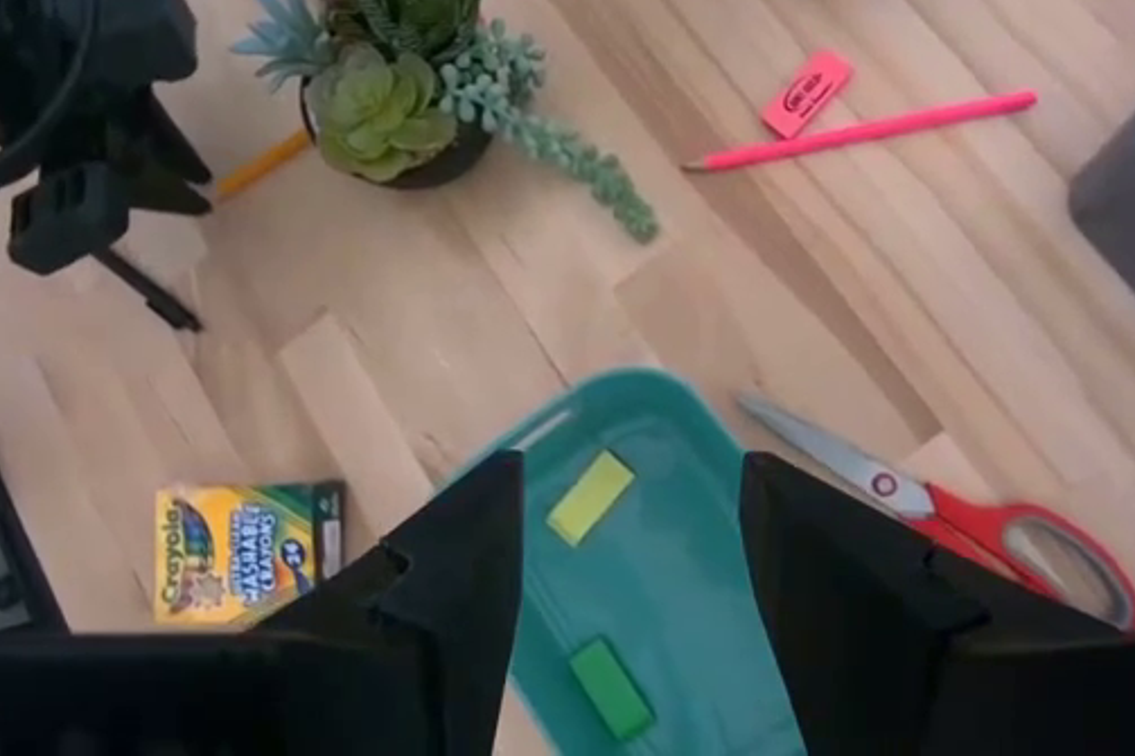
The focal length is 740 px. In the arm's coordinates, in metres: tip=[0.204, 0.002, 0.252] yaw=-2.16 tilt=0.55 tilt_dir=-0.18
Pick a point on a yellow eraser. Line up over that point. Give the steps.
Yellow eraser: pixel (590, 497)
Spot straight below the gripper: (716, 468)
Error right in the picture ≈ -0.063 m
Error up in the picture ≈ -0.016 m
Picture right, in the arm's axes = (cos(yaw), sin(yaw)) = (cos(-2.16), sin(-2.16)) = (-0.556, -0.831)
Picture up, in the arm's axes = (-sin(yaw), cos(yaw)) = (0.831, -0.556)
Move = error right × picture right + error up × picture up = -0.063 × (-0.556, -0.831) + (-0.016) × (0.831, -0.556) = (0.022, 0.061) m
Target = tip + move = (0.204, 0.002) + (0.022, 0.061) = (0.226, 0.063) m
Length of the move = √(0.022² + 0.061²) = 0.065 m
Lined up already (within 0.02 m)? 0.065 ≥ 0.02, so no
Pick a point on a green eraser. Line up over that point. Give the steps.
Green eraser: pixel (601, 684)
Spot straight below the gripper: (716, 468)
Error right in the picture ≈ -0.058 m
Error up in the picture ≈ -0.106 m
Picture right, in the arm's axes = (cos(yaw), sin(yaw)) = (cos(-2.16), sin(-2.16)) = (-0.556, -0.831)
Picture up, in the arm's axes = (-sin(yaw), cos(yaw)) = (0.831, -0.556)
Move = error right × picture right + error up × picture up = -0.058 × (-0.556, -0.831) + (-0.106) × (0.831, -0.556) = (-0.056, 0.107) m
Target = tip + move = (0.204, 0.002) + (-0.056, 0.107) = (0.148, 0.109) m
Length of the move = √((-0.056)² + 0.107²) = 0.121 m
Lined up already (within 0.02 m)? 0.121 ≥ 0.02, so no
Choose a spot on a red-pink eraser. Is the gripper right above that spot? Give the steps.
Red-pink eraser: pixel (806, 93)
Spot straight below the gripper: (716, 468)
Error right in the picture ≈ 0.049 m
Error up in the picture ≈ 0.191 m
Picture right, in the arm's axes = (cos(yaw), sin(yaw)) = (cos(-2.16), sin(-2.16)) = (-0.556, -0.831)
Picture up, in the arm's axes = (-sin(yaw), cos(yaw)) = (0.831, -0.556)
Move = error right × picture right + error up × picture up = 0.049 × (-0.556, -0.831) + 0.191 × (0.831, -0.556) = (0.131, -0.147) m
Target = tip + move = (0.204, 0.002) + (0.131, -0.147) = (0.335, -0.145) m
Length of the move = √(0.131² + (-0.147)²) = 0.197 m
Lined up (within 0.02 m)? 0.197 ≥ 0.02, so no
